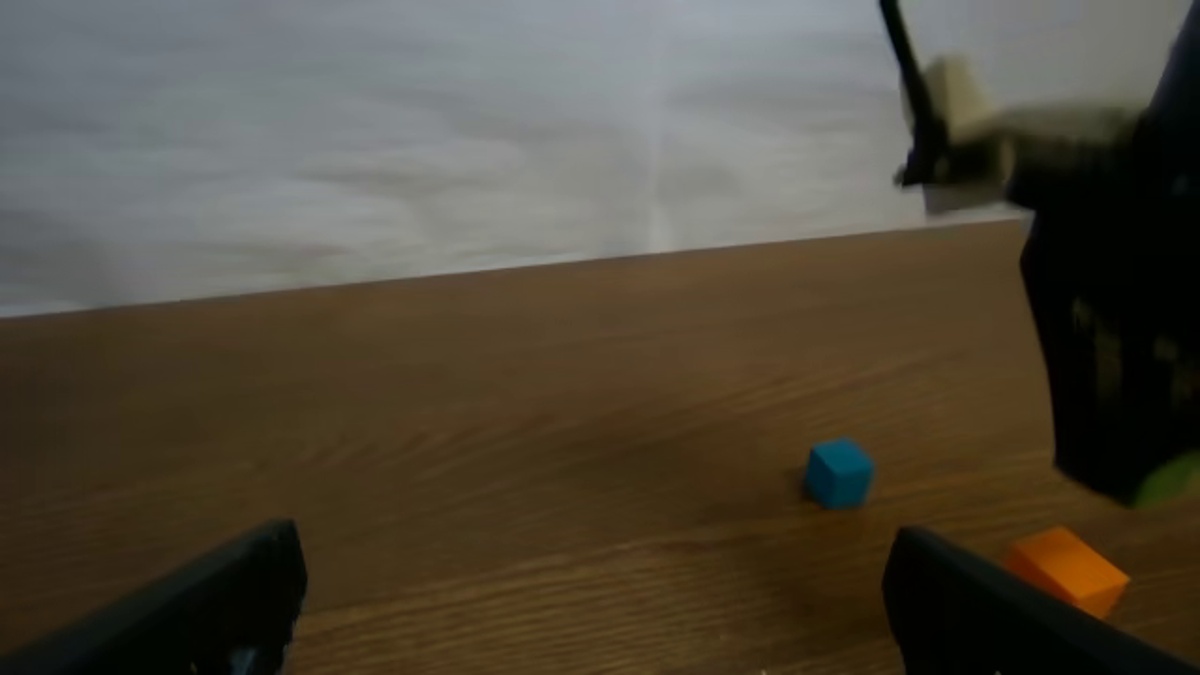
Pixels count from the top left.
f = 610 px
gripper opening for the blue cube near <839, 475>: 4 centimeters
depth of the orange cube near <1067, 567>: 23 centimeters
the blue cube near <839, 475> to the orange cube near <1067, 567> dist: 12 centimeters
